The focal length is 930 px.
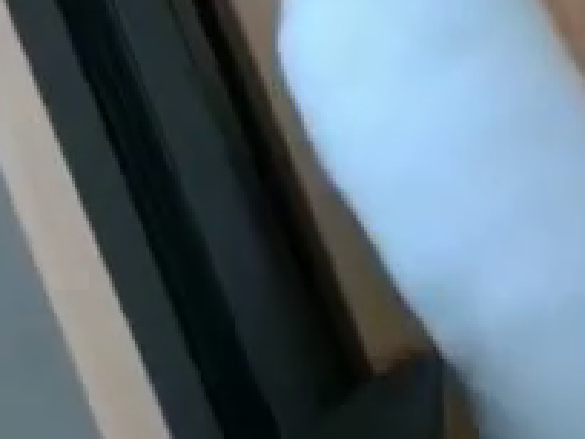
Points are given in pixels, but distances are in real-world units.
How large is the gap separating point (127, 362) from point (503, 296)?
49 mm

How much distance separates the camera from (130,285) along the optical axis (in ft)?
0.38

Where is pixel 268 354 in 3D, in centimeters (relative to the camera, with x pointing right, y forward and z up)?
(-0.2, 10.8, -1.5)

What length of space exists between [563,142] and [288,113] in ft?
0.14

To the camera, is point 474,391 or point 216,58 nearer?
point 474,391

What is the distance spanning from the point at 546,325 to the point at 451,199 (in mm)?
16

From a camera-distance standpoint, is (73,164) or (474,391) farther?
(73,164)

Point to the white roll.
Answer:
[523, 368]

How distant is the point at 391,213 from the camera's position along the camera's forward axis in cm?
9.8

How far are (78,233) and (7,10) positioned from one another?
0.03m

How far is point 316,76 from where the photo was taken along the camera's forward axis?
0.10 meters

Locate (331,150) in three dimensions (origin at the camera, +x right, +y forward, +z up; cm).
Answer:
(0.5, 10.2, 0.7)

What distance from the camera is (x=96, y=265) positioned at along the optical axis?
11.8cm

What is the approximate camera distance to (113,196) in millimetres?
115

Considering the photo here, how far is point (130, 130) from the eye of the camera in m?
0.11

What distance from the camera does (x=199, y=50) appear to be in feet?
0.38

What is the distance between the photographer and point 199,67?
11.5 centimetres
